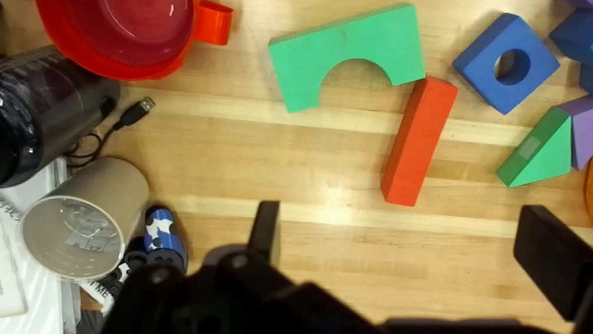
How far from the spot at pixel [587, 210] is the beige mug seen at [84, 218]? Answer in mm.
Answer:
625
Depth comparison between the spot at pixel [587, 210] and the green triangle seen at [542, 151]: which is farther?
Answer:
spot at pixel [587, 210]
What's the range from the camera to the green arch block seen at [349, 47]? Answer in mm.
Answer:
434
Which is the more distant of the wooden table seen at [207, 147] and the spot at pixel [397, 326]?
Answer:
wooden table seen at [207, 147]
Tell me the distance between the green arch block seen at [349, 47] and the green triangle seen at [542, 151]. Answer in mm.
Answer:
255
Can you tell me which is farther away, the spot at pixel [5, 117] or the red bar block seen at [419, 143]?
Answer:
red bar block seen at [419, 143]
